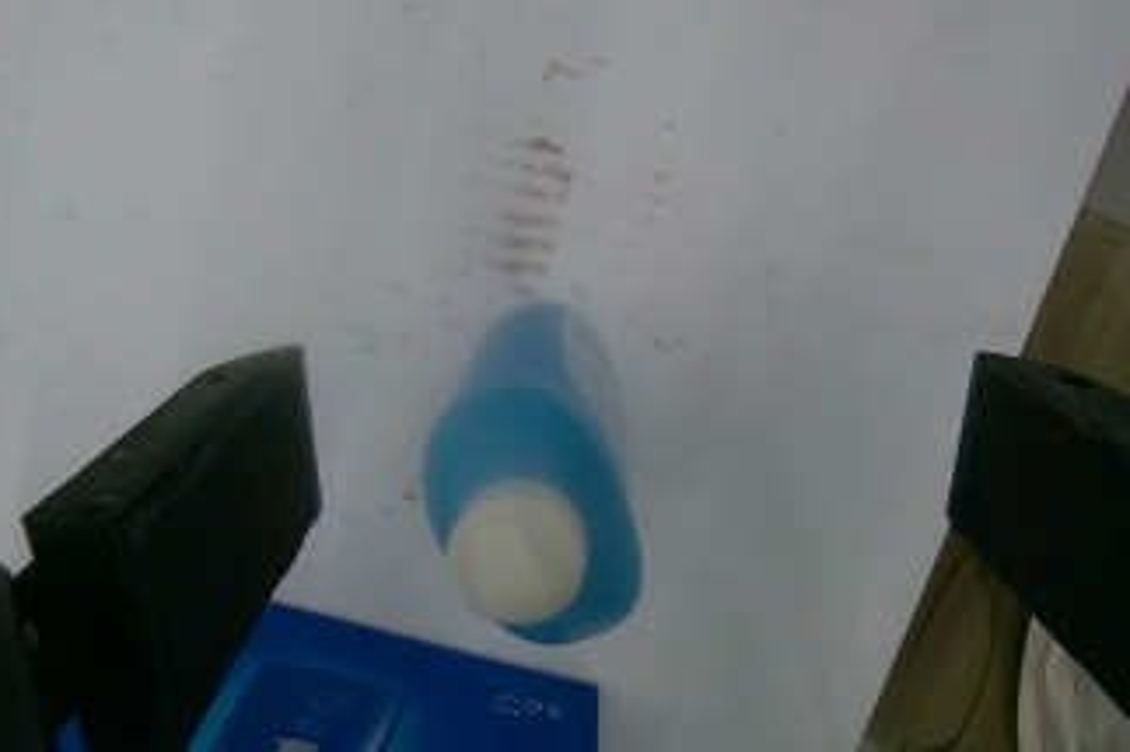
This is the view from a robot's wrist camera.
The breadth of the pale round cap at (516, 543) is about 3.2 centimeters.
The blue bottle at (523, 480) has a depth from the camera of 18.4 centimeters.
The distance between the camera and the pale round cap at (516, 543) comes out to 17.0 centimeters.
